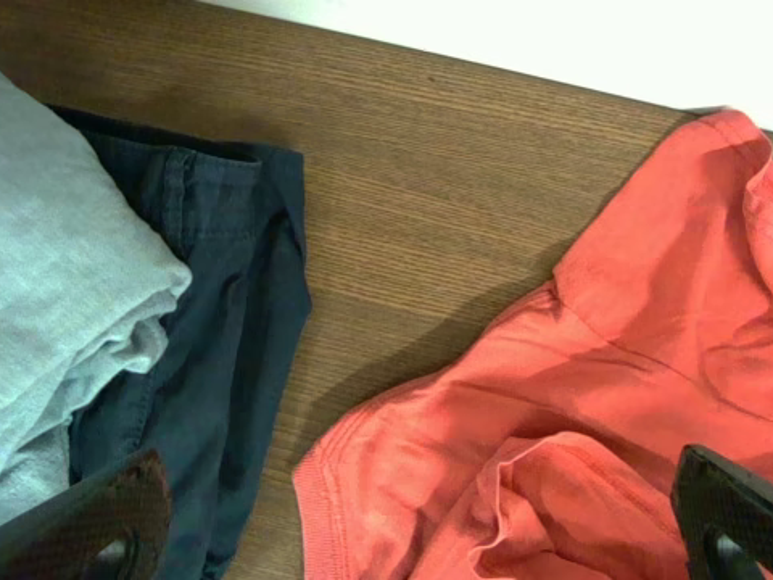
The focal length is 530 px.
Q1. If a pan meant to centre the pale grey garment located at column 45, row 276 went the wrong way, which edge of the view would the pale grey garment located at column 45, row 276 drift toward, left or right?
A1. left

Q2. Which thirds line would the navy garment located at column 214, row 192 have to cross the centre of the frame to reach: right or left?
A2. right

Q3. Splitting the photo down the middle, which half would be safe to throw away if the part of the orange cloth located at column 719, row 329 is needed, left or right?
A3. left

